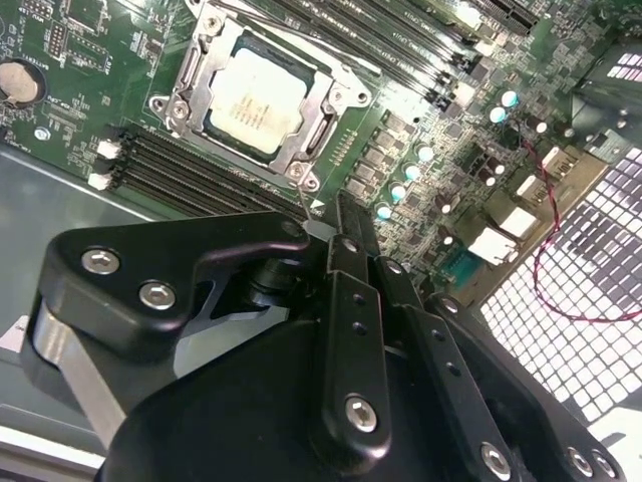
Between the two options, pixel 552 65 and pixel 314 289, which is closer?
pixel 314 289

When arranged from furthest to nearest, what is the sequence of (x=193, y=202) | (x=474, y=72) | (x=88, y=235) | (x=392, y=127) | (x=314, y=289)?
(x=193, y=202) → (x=392, y=127) → (x=474, y=72) → (x=314, y=289) → (x=88, y=235)

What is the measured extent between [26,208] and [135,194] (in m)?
0.056

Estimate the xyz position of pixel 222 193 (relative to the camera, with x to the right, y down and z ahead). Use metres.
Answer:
(-0.058, -0.027, 0.238)

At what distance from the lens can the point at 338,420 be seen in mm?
60

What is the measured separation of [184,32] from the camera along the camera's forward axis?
19.8 cm

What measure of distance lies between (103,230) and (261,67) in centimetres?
14.9

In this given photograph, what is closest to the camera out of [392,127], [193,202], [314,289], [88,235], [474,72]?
[88,235]

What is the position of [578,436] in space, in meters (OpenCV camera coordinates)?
(0.055, 0.042, 0.084)

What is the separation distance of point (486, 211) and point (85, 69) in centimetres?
23.6

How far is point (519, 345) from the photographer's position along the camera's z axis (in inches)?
7.79

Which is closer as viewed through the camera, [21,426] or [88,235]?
[88,235]

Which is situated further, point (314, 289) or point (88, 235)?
point (314, 289)

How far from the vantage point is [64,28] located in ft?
0.648

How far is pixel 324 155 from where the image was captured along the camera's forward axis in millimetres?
229

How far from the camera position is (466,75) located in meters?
0.193

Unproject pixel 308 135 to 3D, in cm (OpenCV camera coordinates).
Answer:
(-0.6, -5.7, 21.7)

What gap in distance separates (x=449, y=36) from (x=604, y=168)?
3.96 inches

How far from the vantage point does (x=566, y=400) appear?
0.163m

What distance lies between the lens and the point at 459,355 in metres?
0.089

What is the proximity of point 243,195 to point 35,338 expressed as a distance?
174 mm

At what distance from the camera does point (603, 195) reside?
19.0cm
